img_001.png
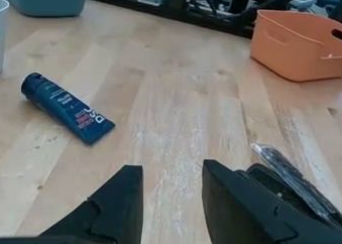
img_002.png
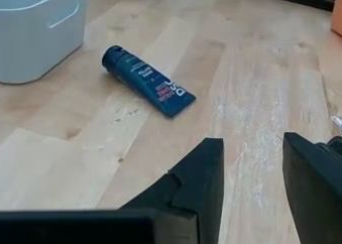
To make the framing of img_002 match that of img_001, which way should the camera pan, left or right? Right.
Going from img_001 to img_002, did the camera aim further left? Yes.
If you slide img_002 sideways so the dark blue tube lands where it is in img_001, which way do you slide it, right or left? Left.
